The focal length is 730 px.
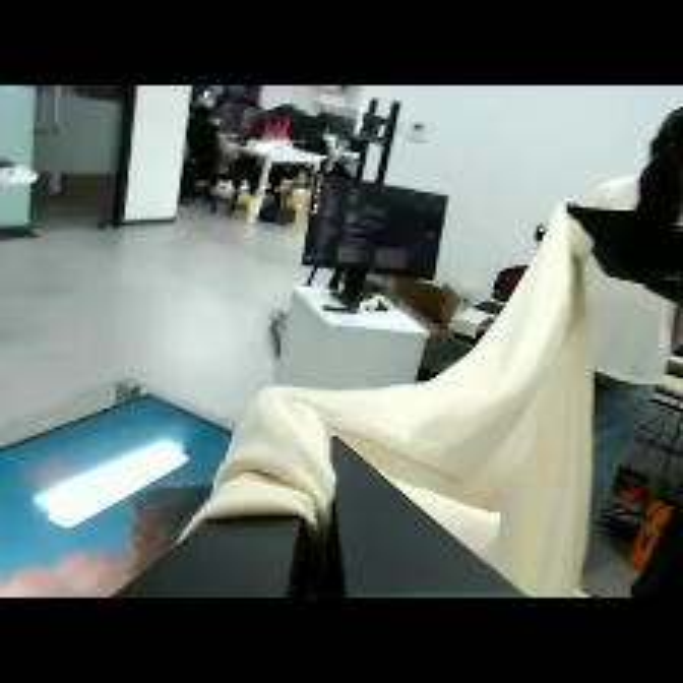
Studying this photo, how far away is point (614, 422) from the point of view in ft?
7.42

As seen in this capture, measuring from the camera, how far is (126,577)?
1050 millimetres
